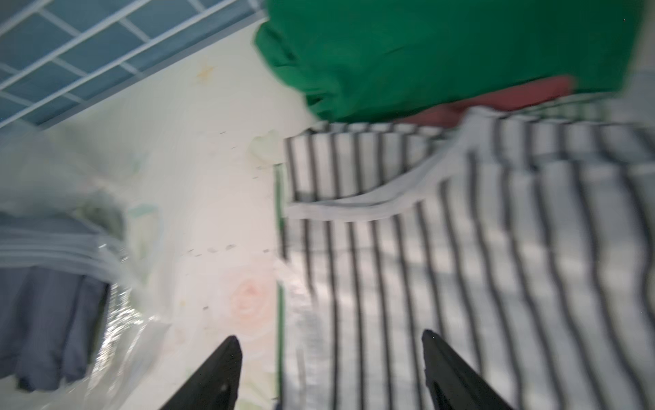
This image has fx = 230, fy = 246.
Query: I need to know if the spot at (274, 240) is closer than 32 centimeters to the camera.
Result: Yep
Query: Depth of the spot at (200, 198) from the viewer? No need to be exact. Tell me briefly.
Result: Somewhere near 27 centimeters.
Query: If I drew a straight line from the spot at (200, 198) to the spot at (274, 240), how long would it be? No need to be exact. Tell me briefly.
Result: Somewhere around 11 centimeters.
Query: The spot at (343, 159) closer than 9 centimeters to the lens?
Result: Nope
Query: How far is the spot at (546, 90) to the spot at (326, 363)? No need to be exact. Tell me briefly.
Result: It comes to 27 centimeters.
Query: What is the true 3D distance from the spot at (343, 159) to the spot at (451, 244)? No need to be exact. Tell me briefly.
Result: Approximately 11 centimeters.
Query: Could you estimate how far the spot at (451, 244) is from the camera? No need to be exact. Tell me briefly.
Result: Close to 18 centimeters.
